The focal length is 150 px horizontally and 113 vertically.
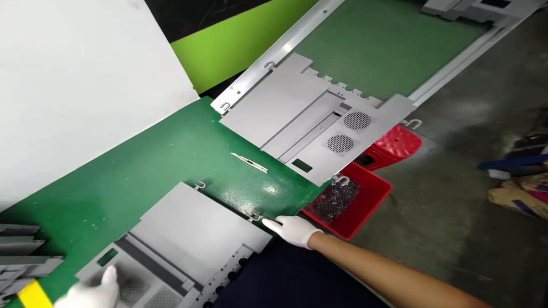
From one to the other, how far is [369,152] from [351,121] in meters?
0.796

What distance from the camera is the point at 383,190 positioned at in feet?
4.040

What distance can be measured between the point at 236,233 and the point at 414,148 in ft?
4.035

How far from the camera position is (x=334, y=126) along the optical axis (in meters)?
0.442

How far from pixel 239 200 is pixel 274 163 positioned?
0.701 ft

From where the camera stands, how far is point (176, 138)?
58.1 centimetres

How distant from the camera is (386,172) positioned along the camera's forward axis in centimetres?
154.9

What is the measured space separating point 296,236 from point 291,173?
26.0 cm

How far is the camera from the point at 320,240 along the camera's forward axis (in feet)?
1.142

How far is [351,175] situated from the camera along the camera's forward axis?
5.038ft

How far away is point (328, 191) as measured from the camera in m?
1.367

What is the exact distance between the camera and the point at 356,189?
4.603ft

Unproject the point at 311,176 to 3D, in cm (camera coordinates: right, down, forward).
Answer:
(9.8, 8.1, 42.6)

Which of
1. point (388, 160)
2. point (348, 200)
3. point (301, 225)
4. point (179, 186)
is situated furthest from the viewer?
point (348, 200)

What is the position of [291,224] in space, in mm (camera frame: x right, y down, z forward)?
(43, 240, 400)

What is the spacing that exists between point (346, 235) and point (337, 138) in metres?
1.016

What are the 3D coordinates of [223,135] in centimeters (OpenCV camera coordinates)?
(-20.9, -9.9, 60.9)

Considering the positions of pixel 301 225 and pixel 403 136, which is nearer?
pixel 301 225

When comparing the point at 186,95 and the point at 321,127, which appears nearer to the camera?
the point at 321,127

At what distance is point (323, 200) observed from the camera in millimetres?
1329

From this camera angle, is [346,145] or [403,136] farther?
[403,136]

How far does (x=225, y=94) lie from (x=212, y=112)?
191 mm

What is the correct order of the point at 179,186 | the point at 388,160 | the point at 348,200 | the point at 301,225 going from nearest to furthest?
the point at 301,225 → the point at 179,186 → the point at 388,160 → the point at 348,200
